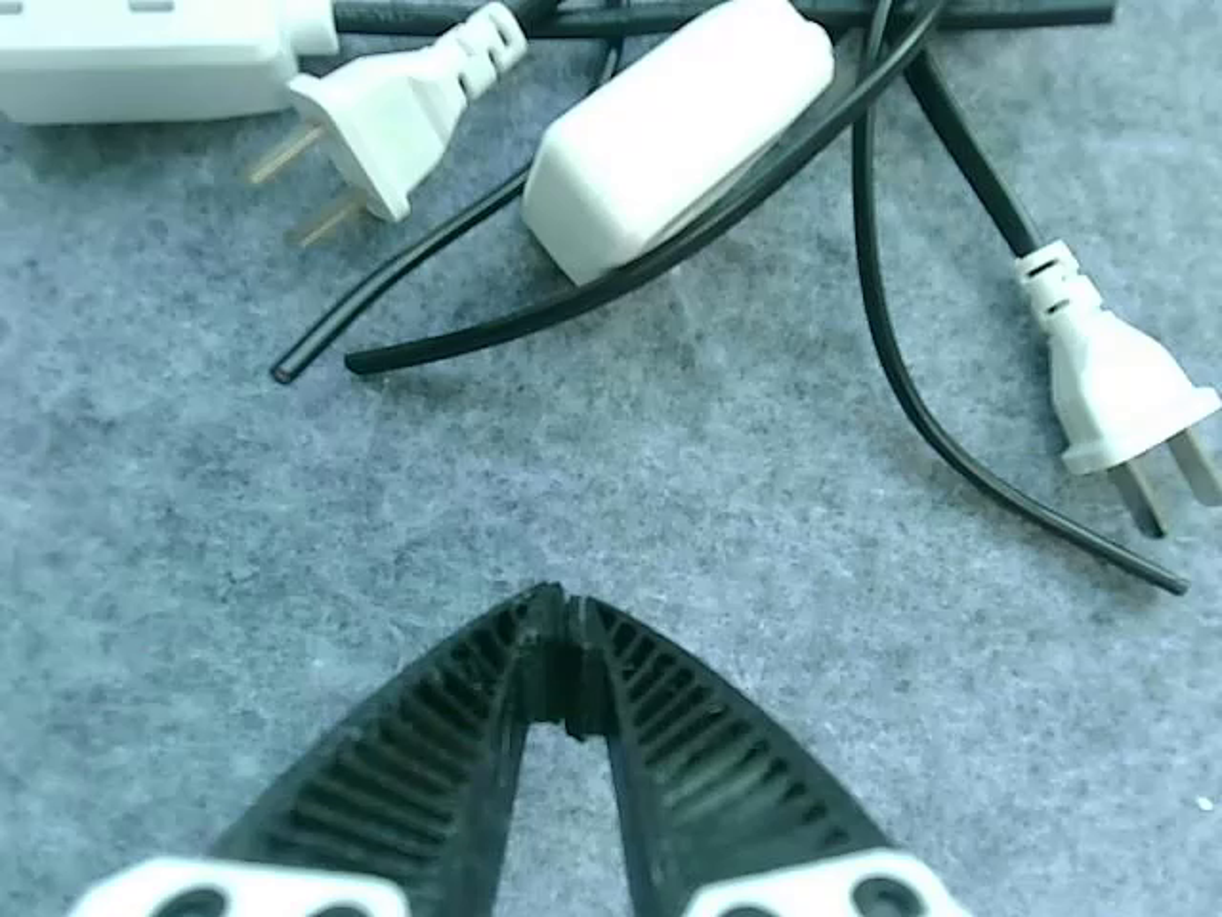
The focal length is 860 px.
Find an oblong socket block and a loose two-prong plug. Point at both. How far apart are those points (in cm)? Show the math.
Oblong socket block: at (678, 125), depth: about 12.5 cm
Loose two-prong plug: at (392, 115), depth: about 14.3 cm
Offset across the image: about 4.7 cm
Depth offset = 14.3 - 12.5 = 1.8 cm
Distance = sqrt(offset across the image^2 + depth offset^2) = sqrt(4.7^2 + 1.8^2) = 5.0 cm
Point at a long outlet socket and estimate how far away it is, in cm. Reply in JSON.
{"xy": [136, 46], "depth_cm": 14.0}
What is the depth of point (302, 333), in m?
0.150
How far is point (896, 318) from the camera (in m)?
0.161
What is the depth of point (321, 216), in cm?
14.6
